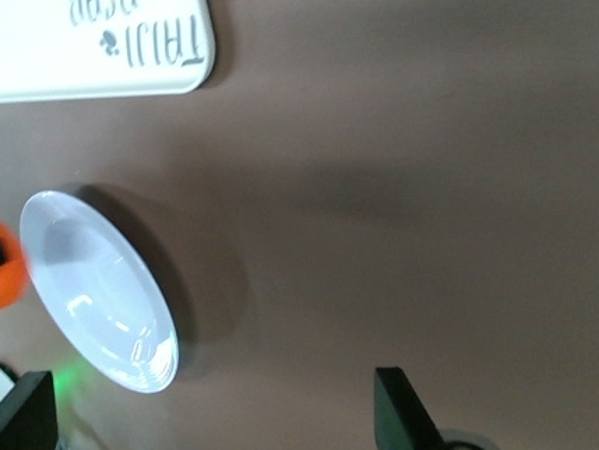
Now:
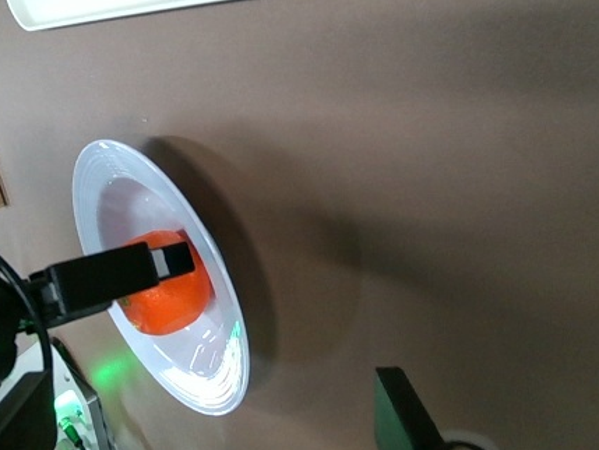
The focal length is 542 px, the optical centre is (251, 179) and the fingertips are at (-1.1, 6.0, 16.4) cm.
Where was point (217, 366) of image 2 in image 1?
[153, 354]
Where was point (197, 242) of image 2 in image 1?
[127, 258]
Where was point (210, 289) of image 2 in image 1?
[142, 295]
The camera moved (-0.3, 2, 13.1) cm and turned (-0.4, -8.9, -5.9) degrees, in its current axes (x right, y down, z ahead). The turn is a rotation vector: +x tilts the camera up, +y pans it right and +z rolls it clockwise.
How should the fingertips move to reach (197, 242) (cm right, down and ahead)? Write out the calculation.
Match in image 1: (127, 258)
Lens distortion: small
With the camera's turn undone = (127, 258) rotated by (0.4, 8.9, 5.9) degrees = (206, 244)
Parallax in x = 206 - 197 = 9 px, too small to triangulate
Depth ≈ 33.3 cm
Right of the camera = (x - centre x) × depth / focal length = (197 - 251) × 33.3 / 542 = -3.3 cm
Down from the camera = (y - centre y) × depth / focal length = (242 - 179) × 33.3 / 542 = 3.9 cm
Offset = (right, down, depth) - fingertips = (-3.3, 3.9, 33.3) - (-1.1, 6.0, 16.4) = (-2.2, -2.1, 16.9) cm
If I closed now, would that point be between the fingertips? no
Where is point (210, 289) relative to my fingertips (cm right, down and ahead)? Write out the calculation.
Match in image 1: (142, 295)
Lens distortion: small
With the camera's turn undone = (142, 295) rotated by (0.4, 8.9, 5.9) degrees = (217, 281)
Parallax in y = 281 - 289 = -8 px, too small to triangulate
Depth ≈ 38.0 cm
Right of the camera = (x - centre x) × depth / focal length = (210 - 251) × 38.0 / 542 = -2.9 cm
Down from the camera = (y - centre y) × depth / focal length = (289 - 179) × 38.0 / 542 = 7.7 cm
Offset = (right, down, depth) - fingertips = (-2.9, 7.7, 38.0) - (-1.1, 6.0, 16.4) = (-1.8, 1.7, 21.6) cm
If I closed now, would that point be between the fingertips? no
